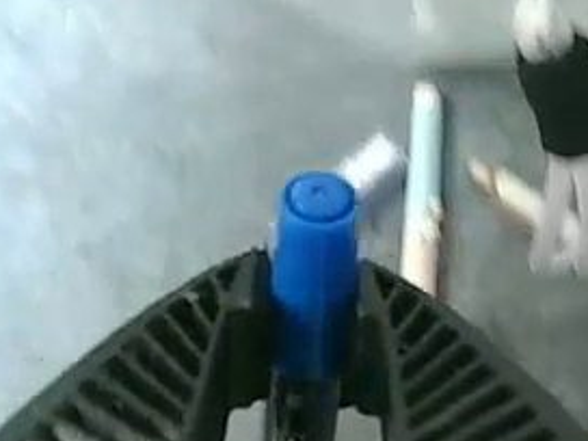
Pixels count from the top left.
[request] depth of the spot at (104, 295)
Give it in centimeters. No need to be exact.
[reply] approx. 44cm
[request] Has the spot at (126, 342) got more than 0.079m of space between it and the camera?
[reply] yes
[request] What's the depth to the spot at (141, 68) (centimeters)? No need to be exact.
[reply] approx. 54cm
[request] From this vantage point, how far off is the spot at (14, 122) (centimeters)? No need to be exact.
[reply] approx. 56cm
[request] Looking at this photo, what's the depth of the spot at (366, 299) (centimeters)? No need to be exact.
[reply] approx. 12cm
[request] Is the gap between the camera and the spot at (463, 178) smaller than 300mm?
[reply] no
